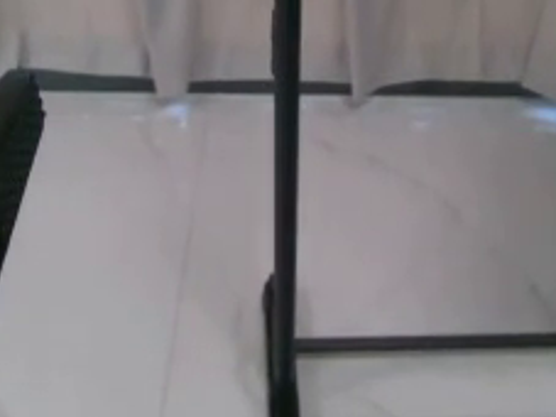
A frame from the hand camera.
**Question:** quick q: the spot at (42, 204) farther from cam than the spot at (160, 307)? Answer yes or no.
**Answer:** Yes

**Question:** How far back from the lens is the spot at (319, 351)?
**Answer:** Approx. 108.4 cm

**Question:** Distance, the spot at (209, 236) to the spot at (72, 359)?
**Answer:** Approx. 30.9 cm

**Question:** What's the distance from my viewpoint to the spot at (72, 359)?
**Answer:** Approx. 105.5 cm

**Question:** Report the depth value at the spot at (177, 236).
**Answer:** Approx. 126.7 cm

